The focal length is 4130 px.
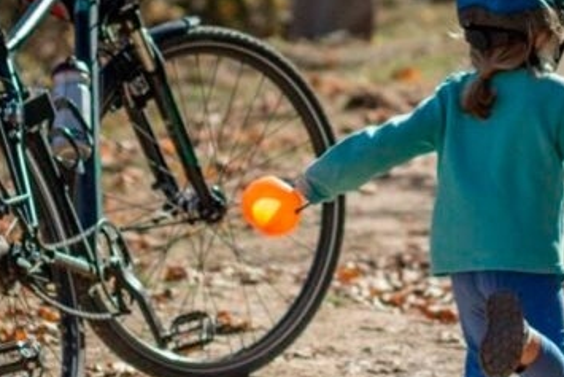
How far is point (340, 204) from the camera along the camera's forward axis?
12.2 m

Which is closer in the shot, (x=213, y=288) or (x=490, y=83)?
(x=490, y=83)

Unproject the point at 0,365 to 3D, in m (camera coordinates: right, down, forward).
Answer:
(-0.67, 0.42, 9.87)

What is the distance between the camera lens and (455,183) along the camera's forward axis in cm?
920

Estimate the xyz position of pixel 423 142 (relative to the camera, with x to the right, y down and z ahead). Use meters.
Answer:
(0.32, -0.10, 9.26)

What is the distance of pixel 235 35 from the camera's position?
468 inches

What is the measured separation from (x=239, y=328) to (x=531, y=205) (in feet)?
11.5

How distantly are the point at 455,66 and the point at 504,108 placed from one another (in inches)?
553

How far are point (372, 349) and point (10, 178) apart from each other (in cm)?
264

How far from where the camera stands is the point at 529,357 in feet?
29.4

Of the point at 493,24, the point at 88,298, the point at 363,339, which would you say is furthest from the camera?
the point at 363,339

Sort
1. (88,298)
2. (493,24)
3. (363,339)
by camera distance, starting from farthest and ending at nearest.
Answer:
(363,339), (88,298), (493,24)

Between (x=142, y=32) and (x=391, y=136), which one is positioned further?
(x=142, y=32)

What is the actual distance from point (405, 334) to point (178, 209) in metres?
1.61

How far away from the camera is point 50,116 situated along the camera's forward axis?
10.7 m

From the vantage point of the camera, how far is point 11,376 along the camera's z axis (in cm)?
991

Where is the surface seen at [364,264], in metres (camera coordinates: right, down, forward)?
(0.30, 0.28, 15.14)

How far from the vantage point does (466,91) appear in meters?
9.08

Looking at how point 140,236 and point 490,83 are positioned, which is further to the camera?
point 140,236

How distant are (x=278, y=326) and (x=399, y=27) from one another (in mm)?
17186

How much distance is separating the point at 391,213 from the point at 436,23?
12691 millimetres

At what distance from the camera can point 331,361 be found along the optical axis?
40.7 ft

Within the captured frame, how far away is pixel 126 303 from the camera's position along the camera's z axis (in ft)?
36.2
